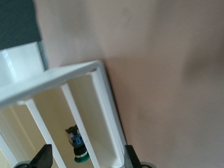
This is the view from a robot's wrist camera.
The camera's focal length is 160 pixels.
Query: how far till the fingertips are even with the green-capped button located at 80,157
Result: Around 17.5cm forward.
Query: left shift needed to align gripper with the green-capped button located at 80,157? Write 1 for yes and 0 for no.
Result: 1
